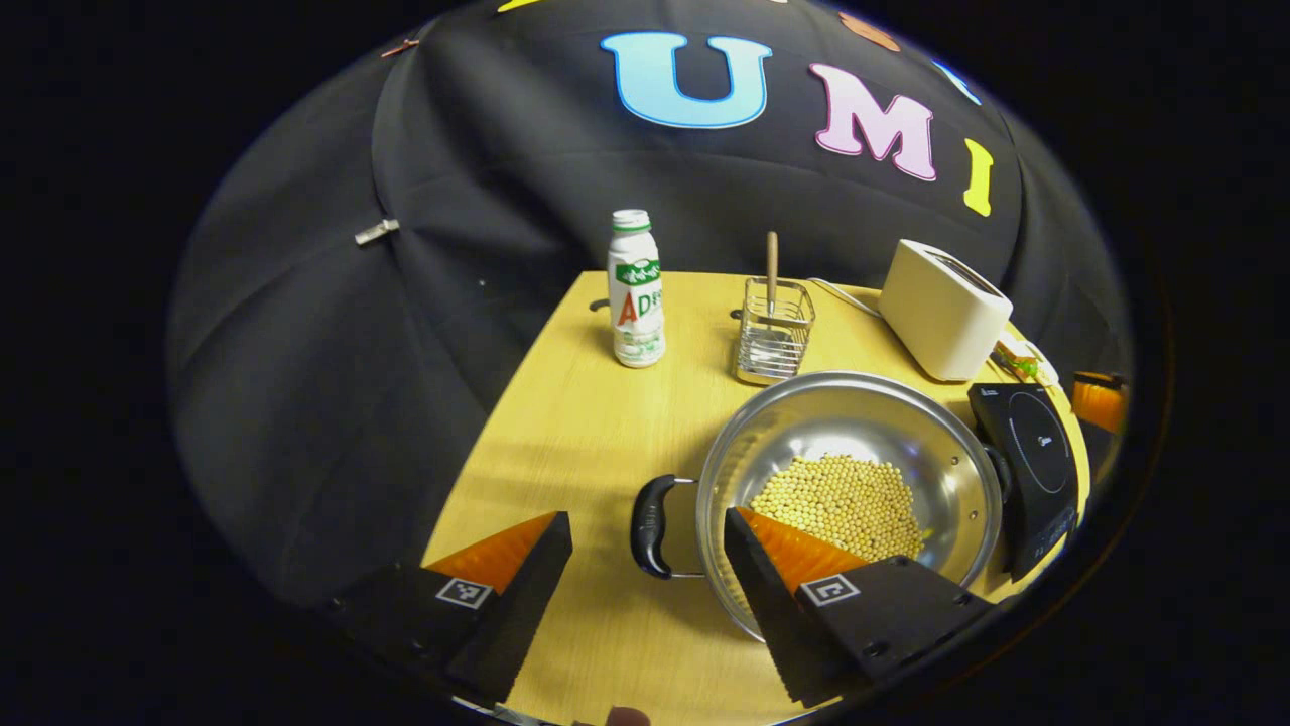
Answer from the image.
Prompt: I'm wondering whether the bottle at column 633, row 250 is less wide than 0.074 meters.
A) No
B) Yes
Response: B)

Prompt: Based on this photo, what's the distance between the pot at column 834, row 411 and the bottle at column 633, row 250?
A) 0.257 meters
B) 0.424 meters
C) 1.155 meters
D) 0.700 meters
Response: A)

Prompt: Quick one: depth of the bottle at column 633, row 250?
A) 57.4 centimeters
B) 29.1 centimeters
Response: B)

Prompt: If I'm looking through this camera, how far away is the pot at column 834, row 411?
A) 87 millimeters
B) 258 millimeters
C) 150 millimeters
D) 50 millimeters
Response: B)

